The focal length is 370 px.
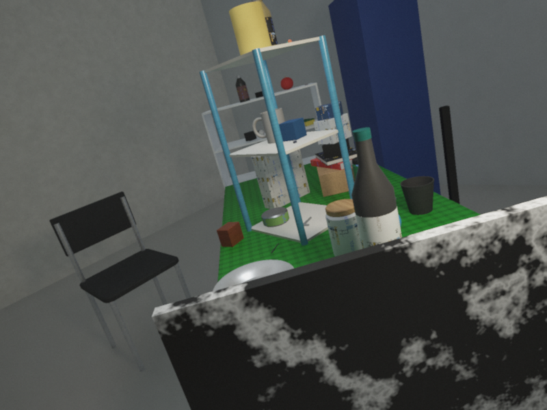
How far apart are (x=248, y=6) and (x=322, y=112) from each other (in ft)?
1.683

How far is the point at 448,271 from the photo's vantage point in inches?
18.97

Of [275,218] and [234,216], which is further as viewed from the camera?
[234,216]

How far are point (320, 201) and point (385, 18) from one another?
1.035 m

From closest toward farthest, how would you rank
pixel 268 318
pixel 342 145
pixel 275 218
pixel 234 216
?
pixel 268 318
pixel 342 145
pixel 275 218
pixel 234 216

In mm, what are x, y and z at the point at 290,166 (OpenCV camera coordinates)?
(57, -131, 1253)

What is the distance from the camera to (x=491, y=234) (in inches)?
18.62

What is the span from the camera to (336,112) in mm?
1006

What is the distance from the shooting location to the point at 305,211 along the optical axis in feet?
3.918

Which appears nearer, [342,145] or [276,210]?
[342,145]

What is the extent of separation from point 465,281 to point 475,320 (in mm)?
66

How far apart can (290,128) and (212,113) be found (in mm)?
229

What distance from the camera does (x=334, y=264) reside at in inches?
18.21

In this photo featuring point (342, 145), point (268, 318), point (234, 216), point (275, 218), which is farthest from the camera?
point (234, 216)

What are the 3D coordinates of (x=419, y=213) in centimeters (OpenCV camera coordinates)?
(38.2, 2.2, 96.8)

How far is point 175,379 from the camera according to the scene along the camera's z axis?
5.970 feet

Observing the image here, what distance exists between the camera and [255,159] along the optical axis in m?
1.281

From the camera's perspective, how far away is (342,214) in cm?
80.4

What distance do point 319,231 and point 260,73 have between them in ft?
1.446

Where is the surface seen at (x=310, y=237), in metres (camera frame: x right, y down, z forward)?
(0.100, 0.087, 0.995)

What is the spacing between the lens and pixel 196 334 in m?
0.469

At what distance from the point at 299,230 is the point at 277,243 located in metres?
0.088

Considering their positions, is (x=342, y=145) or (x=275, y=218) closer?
(x=342, y=145)
